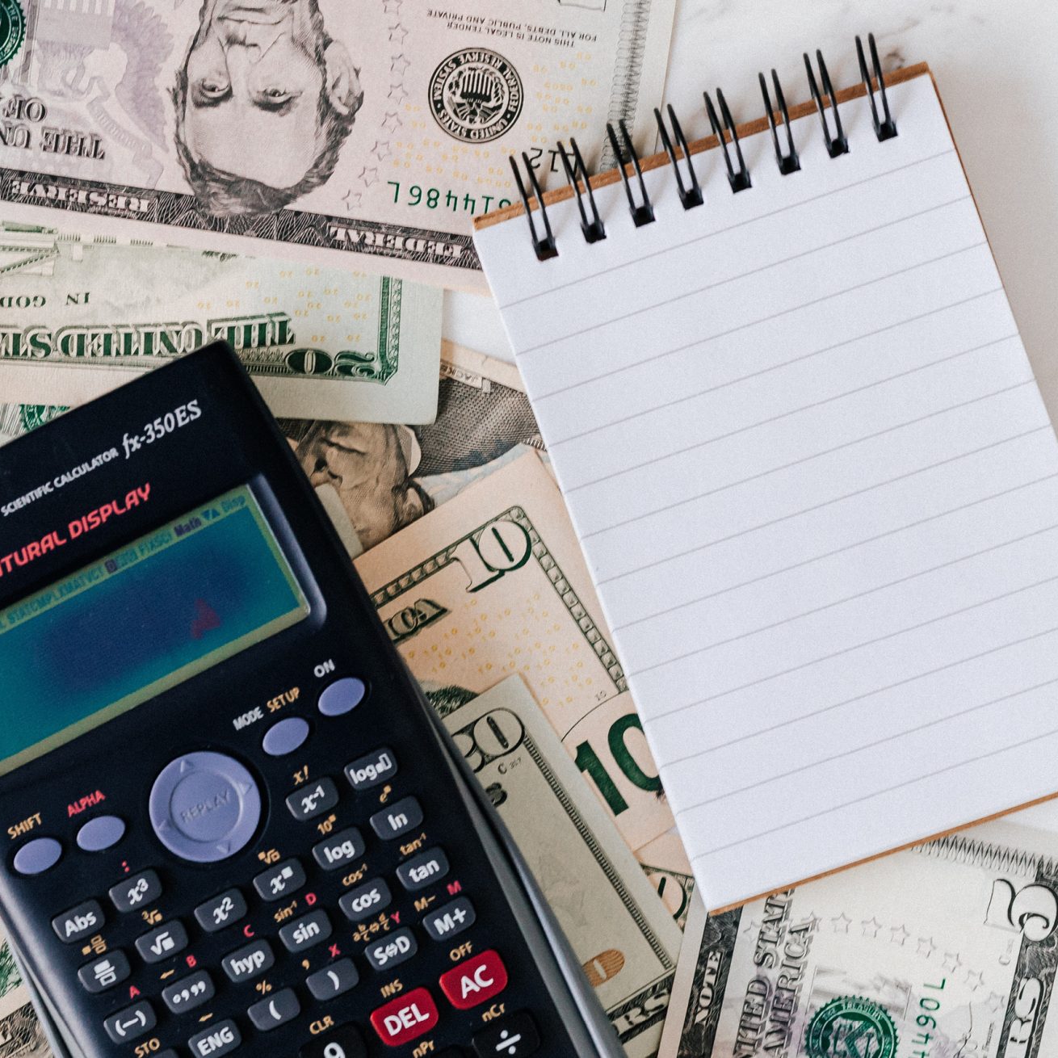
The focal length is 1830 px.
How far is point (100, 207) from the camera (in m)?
0.314
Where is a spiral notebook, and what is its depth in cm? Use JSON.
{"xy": [812, 482], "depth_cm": 30.5}
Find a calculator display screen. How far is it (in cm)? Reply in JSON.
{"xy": [117, 631], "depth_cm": 28.8}
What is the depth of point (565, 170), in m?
0.314
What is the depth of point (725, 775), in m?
0.306
